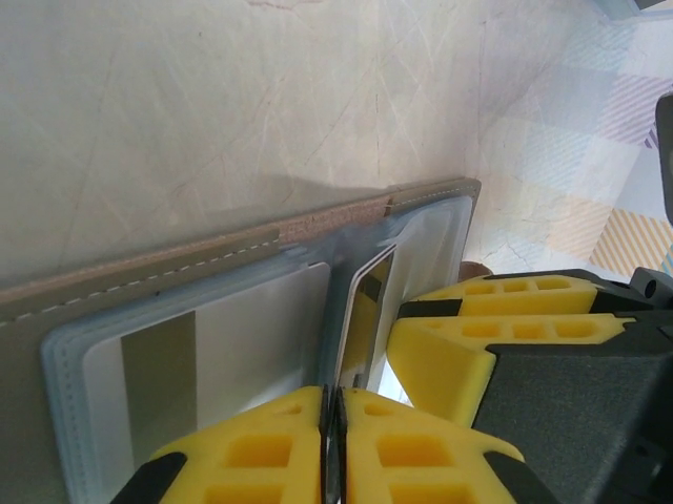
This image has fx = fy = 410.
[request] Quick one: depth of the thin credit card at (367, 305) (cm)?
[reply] 11.5 cm, roughly.
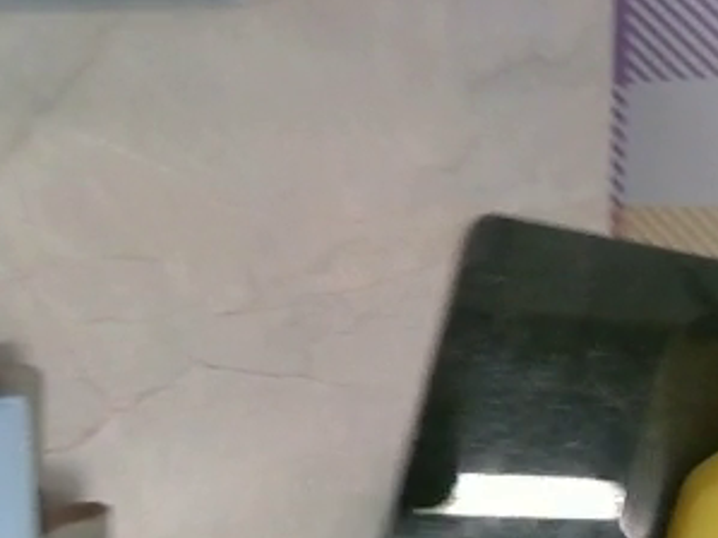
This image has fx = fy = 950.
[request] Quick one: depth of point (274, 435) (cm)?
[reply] 33.0 cm, roughly.
